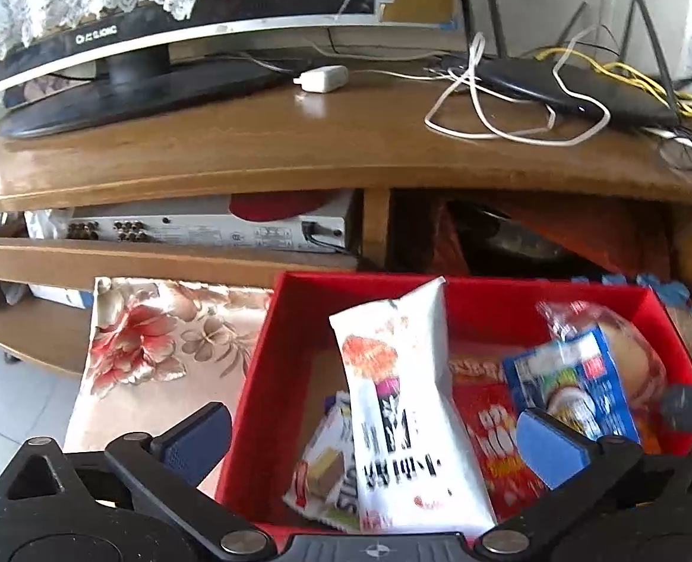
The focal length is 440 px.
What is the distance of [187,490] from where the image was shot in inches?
2.88

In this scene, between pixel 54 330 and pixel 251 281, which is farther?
pixel 54 330

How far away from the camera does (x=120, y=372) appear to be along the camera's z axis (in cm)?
32.4

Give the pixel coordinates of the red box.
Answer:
(260, 360)

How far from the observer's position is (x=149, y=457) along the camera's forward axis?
8.4 centimetres

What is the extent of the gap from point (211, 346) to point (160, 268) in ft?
0.294

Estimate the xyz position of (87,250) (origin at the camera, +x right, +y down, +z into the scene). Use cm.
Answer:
(-25.5, -3.3, 38.5)

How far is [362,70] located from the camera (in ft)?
1.806

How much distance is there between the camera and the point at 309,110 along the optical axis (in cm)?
41.5

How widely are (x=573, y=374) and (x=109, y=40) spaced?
0.634 m

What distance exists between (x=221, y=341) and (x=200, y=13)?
38.6 centimetres

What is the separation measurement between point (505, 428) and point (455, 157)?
19.3 centimetres

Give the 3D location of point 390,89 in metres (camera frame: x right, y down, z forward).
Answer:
(0.047, -0.217, 0.468)

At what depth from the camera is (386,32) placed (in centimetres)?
63.0

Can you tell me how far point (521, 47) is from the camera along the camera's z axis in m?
0.578

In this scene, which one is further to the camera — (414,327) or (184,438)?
(414,327)

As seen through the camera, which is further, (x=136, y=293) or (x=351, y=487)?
(x=136, y=293)

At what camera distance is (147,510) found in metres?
0.072
